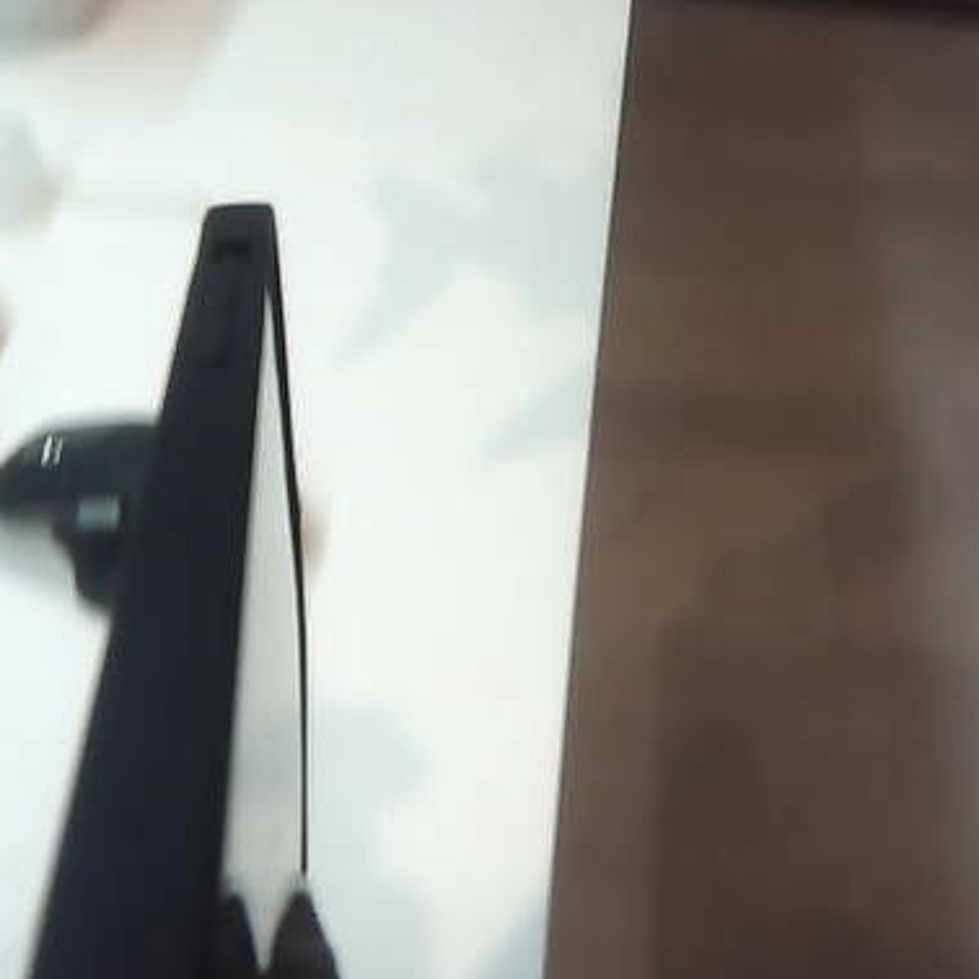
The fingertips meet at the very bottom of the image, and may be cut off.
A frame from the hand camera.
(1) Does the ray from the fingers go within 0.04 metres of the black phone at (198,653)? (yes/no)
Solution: yes
